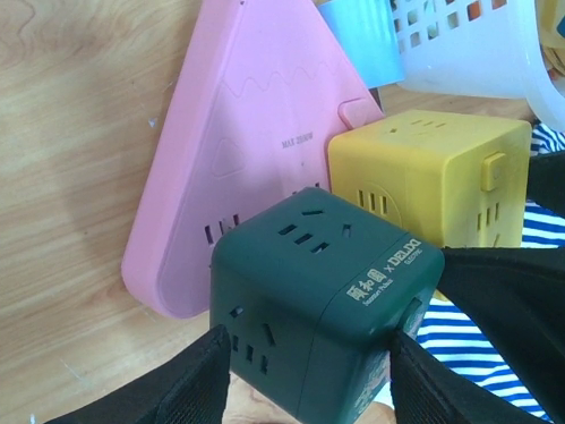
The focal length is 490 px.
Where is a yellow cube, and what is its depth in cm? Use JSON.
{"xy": [428, 166], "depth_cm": 16.7}
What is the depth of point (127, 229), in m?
0.20
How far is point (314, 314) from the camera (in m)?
0.13
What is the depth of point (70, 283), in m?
0.18
